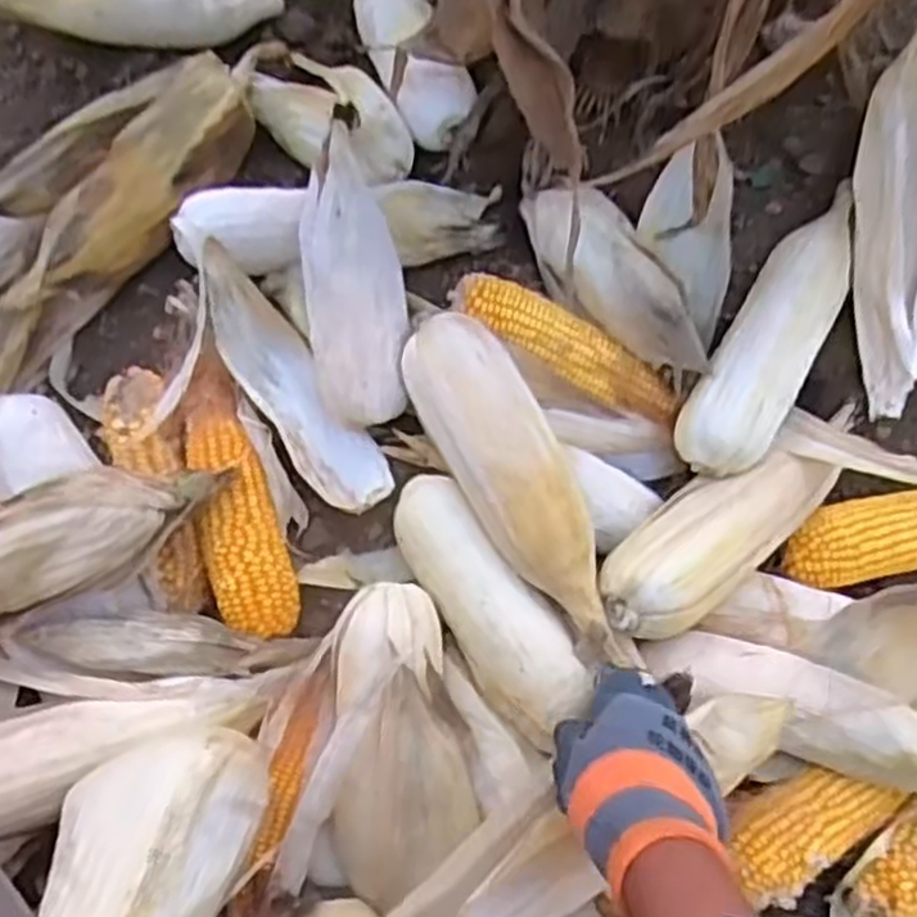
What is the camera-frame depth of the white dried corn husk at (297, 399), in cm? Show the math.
Opposite edges: (199, 257), (373, 507)
Real span across the view ≈ 20.5 cm
Span in pixels = sqrt((373 - 199)^2 + (507 - 257)^2) = 305 px
Focal length ≈ 940 px
Distance from the camera = focal length * real span / span in pixels = 940 * 20.5 / 305 = 63.2 cm
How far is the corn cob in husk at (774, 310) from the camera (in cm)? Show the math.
Opposite edges: (850, 181), (690, 465)
Real span across the view ≈ 21.9 cm
Span in pixels = sqrt((850 - 690)^2 + (465 - 181)^2) = 326 px
Distance from the camera = focal length * real span / span in pixels = 940 * 21.9 / 326 = 63.1 cm
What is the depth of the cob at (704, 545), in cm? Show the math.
Opposite edges: (615, 629), (806, 458)
Real span across the view ≈ 16.3 cm
Span in pixels = sqrt((806 - 615)^2 + (629 - 458)^2) = 256 px
Distance from the camera = focal length * real span / span in pixels = 940 * 16.3 / 256 = 59.9 cm
